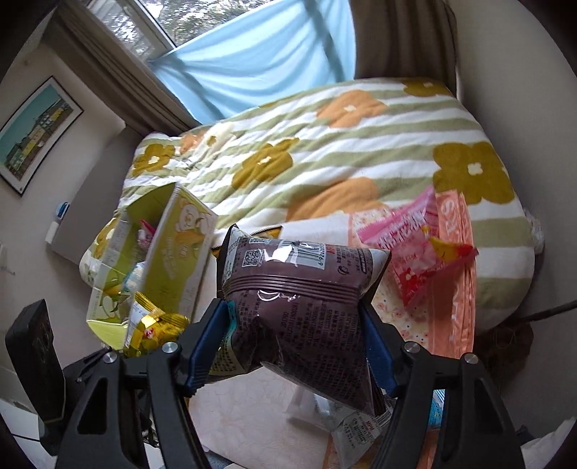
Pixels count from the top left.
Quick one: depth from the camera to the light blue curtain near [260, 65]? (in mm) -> Somewhere near 942 mm.
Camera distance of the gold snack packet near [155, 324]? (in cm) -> About 16.1 cm from the camera.
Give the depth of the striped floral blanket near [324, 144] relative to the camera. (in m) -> It's about 0.658 m away.
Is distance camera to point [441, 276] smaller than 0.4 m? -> yes
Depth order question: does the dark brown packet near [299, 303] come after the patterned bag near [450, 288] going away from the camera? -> no
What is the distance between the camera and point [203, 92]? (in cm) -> Close to 111.4 cm.
